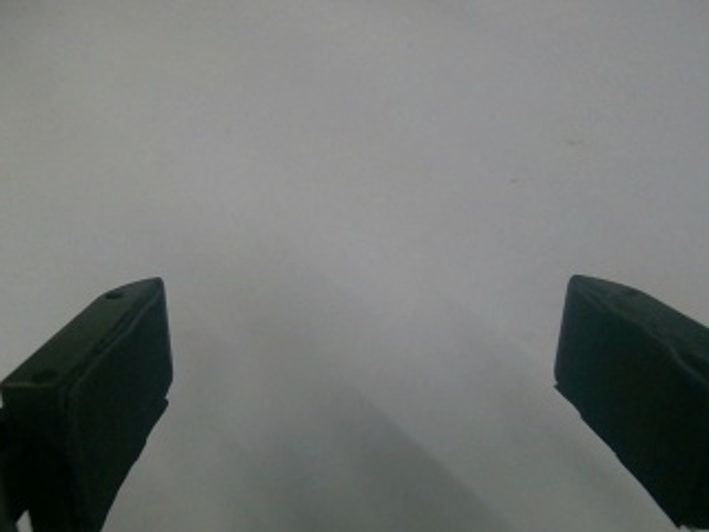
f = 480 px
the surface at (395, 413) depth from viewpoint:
0.132 m
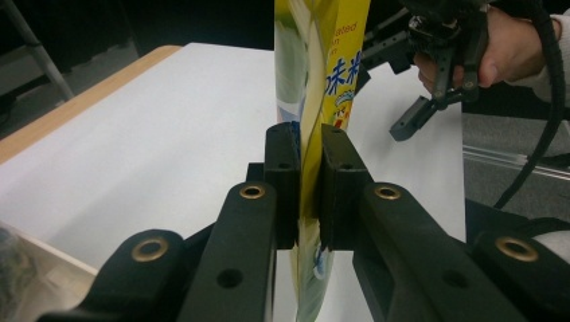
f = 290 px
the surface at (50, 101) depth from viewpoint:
1.783 m
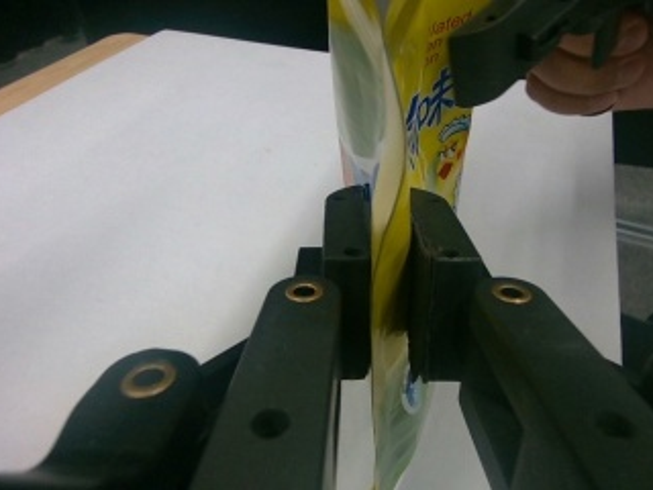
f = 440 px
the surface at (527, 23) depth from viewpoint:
0.108 m
